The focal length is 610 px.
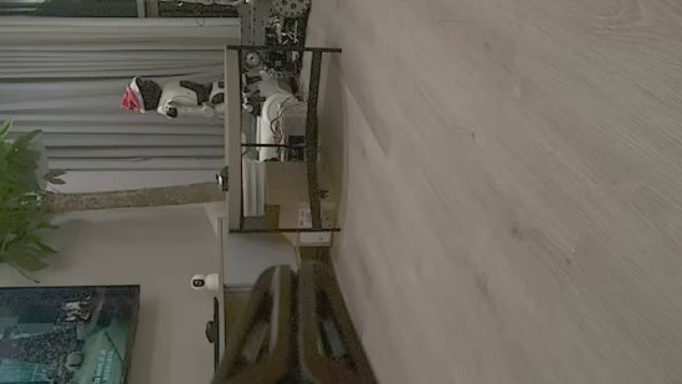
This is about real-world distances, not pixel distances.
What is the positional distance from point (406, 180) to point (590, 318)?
814 mm

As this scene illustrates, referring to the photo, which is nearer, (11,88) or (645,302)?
(645,302)

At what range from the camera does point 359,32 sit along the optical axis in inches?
82.43

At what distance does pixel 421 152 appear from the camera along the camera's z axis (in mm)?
1516

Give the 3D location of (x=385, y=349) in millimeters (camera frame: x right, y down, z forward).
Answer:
(133, 481, 1907)

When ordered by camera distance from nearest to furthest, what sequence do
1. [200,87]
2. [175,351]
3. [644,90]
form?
[644,90] → [175,351] → [200,87]

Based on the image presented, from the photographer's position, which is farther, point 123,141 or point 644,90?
point 123,141

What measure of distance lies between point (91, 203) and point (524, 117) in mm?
2456

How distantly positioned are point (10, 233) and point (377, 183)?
78.28 inches

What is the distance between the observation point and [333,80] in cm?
257.8

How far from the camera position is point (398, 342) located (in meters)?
1.791

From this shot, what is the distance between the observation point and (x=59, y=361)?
2.387 metres

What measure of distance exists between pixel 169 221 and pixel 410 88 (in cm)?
201.2

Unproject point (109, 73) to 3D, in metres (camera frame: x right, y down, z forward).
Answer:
(-1.391, -0.707, 3.628)

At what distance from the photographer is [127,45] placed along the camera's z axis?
359.0 cm

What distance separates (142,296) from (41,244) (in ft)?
2.156

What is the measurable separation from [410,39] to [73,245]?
86.97 inches

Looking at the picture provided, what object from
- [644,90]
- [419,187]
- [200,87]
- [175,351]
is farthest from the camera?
[200,87]

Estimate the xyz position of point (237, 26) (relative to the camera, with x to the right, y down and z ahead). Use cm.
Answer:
(-61.4, -98.0, 364.2)

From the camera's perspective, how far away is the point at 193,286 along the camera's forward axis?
2.726 meters

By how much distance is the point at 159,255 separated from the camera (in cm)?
299.1

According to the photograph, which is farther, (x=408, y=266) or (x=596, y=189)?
(x=408, y=266)

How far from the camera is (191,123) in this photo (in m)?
3.775
